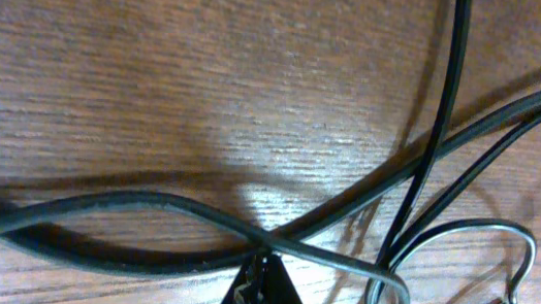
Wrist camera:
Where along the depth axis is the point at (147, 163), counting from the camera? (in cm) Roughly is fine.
~8 cm

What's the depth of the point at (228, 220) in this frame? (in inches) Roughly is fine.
~4 in

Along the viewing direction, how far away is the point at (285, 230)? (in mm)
~101 mm

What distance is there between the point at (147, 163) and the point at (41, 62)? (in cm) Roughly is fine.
~3 cm

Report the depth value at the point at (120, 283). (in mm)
~89 mm

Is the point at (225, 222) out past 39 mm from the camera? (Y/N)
Y

